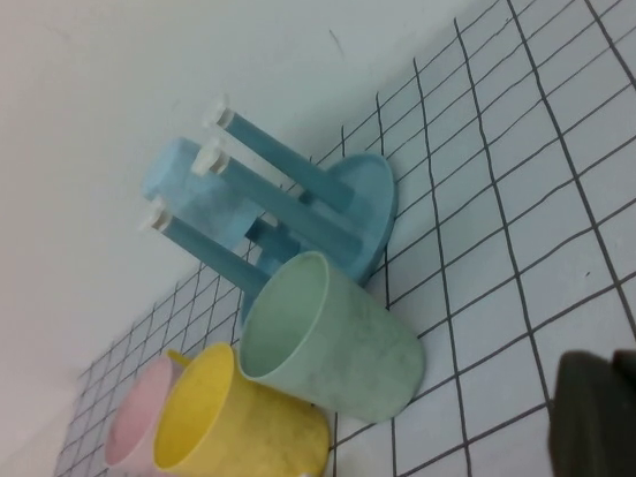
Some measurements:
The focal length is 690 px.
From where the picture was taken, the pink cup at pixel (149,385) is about 439 mm away.
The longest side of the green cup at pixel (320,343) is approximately 98 mm.
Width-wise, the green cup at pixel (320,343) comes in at 62 mm.
